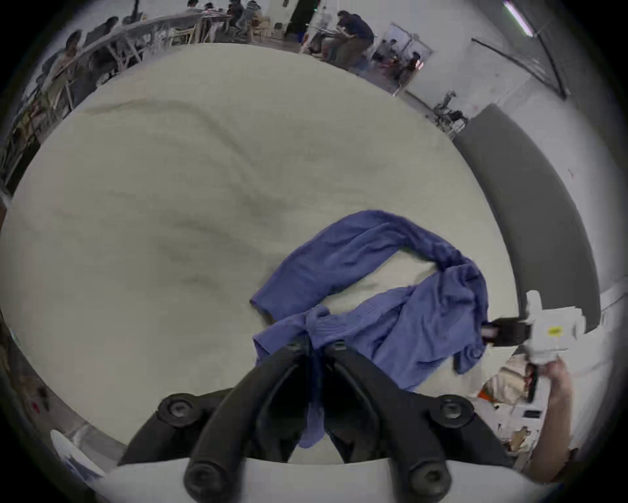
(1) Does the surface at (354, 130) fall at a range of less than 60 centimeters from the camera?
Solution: Yep
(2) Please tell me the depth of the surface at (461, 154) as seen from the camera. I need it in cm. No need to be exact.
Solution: ~91 centimeters
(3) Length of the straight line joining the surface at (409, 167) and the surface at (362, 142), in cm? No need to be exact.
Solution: ~14 centimeters
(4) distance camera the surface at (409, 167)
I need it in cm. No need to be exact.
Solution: ~41 centimeters
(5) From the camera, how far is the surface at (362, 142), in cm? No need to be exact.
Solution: ~37 centimeters
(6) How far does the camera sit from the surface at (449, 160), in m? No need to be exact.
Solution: ~0.64 meters
